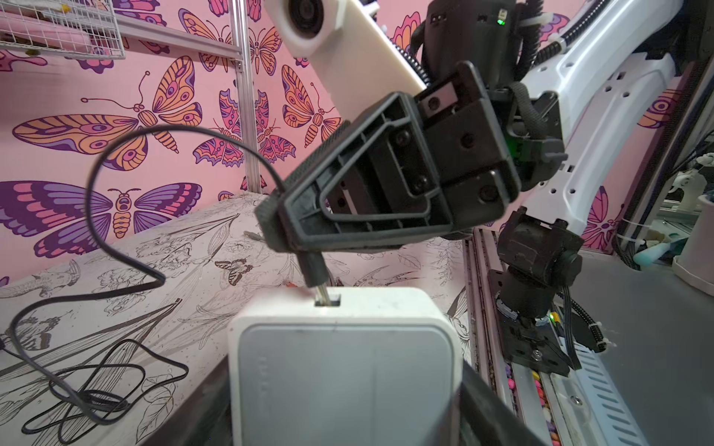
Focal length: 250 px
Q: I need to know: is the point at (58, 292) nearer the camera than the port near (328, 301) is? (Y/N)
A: N
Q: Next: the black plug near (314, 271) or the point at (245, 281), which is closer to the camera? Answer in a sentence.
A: The black plug near (314, 271) is closer.
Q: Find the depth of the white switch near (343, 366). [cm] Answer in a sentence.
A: It's about 7.3 centimetres away.
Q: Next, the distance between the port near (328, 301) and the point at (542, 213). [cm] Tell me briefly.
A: About 35.9 centimetres apart.
